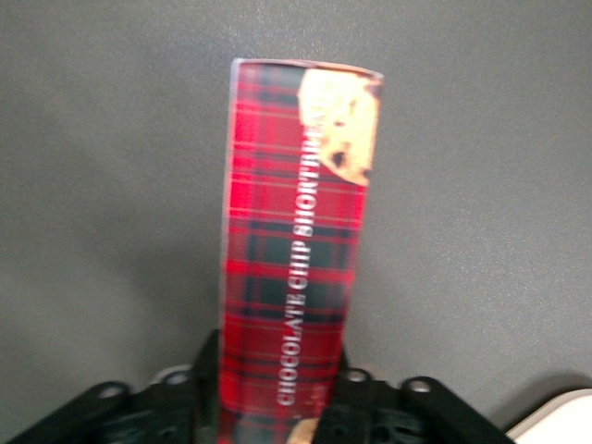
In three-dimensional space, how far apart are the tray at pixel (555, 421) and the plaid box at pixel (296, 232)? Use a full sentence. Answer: The Euclidean distance from the tray at pixel (555, 421) to the plaid box at pixel (296, 232) measures 21.8 centimetres.
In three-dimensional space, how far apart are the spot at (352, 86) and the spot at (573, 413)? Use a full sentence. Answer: The Euclidean distance from the spot at (352, 86) to the spot at (573, 413) measures 24.0 centimetres.
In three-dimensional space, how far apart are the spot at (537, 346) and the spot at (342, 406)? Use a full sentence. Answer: The Euclidean distance from the spot at (537, 346) to the spot at (342, 406) measures 17.1 centimetres.
